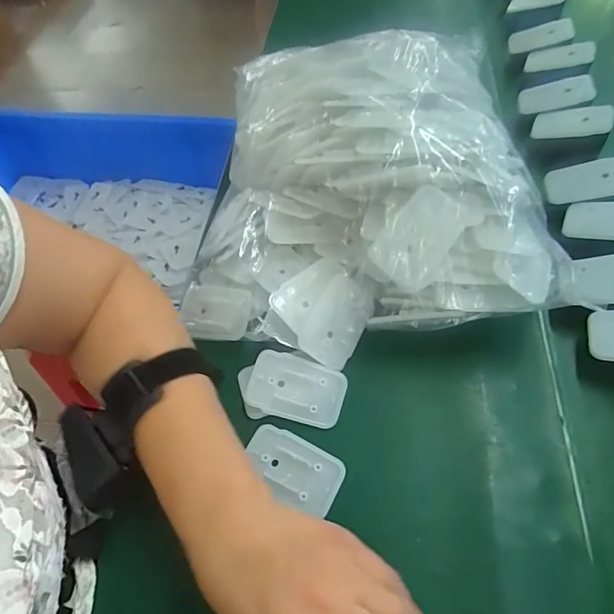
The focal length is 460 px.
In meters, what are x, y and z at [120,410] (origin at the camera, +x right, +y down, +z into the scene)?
(-0.116, 0.064, 0.286)

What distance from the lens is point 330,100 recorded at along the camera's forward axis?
373 mm

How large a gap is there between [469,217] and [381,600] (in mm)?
240

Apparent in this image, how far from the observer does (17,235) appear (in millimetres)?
235

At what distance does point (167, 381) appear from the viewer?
285 mm

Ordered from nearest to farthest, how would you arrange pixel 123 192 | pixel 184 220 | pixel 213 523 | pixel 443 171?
pixel 213 523
pixel 443 171
pixel 184 220
pixel 123 192

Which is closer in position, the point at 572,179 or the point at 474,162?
the point at 474,162

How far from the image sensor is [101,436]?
289 mm

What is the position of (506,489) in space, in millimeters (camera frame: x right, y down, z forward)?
(126, 115, 288)

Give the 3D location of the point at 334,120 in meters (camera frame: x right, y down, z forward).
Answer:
(0.022, -0.146, 0.358)

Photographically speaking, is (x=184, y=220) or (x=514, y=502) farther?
(x=184, y=220)

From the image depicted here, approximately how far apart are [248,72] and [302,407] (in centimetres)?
32.9

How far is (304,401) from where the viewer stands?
1.089 ft

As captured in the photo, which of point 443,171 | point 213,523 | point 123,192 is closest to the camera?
point 213,523

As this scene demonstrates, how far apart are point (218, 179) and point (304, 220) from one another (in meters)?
0.485

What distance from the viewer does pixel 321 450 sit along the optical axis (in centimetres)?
31.6

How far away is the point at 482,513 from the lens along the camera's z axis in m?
0.282

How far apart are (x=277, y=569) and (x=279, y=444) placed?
0.106 meters

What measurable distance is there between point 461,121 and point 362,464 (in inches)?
10.15

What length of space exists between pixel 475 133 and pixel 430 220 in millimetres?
76

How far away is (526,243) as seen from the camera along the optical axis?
0.308 meters

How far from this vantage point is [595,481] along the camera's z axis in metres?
0.290
